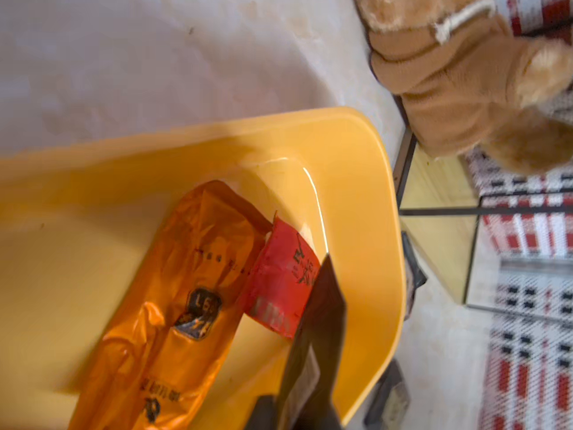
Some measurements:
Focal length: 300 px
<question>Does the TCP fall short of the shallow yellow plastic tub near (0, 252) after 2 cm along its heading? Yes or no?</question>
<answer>yes</answer>
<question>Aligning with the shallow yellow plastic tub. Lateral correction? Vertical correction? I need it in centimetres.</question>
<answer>left: 11.3 cm, then up: 3.0 cm</answer>
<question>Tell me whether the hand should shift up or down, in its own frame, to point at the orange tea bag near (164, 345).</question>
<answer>down</answer>
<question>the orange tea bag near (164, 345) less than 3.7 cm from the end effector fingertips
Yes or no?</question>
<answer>no</answer>
